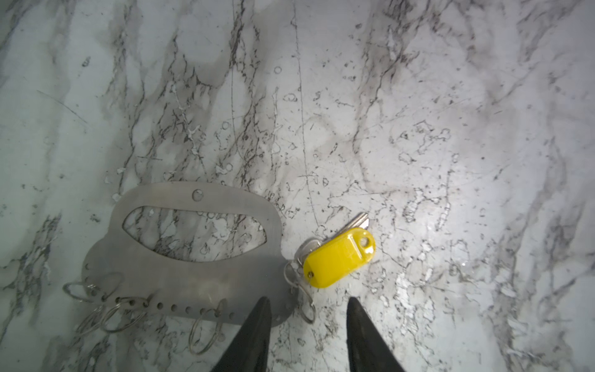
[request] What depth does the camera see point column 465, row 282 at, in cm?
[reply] 12.9 centimeters
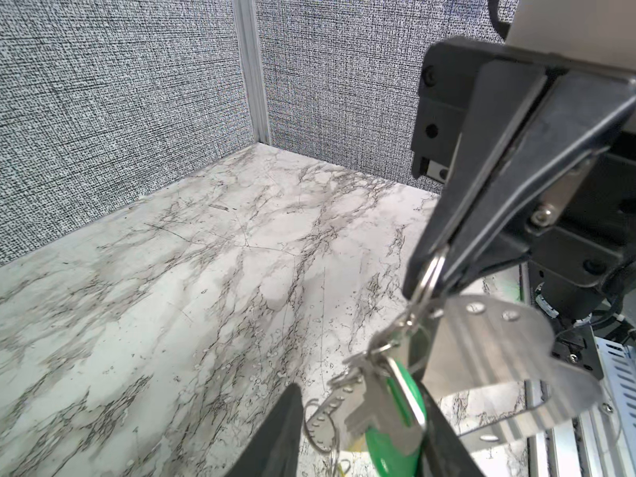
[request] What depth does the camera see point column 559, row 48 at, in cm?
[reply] 9.2 centimeters
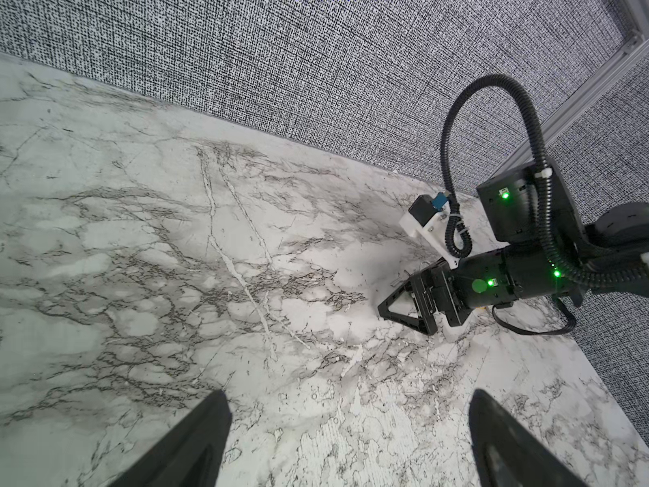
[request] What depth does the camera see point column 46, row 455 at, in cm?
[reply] 19.0 centimeters
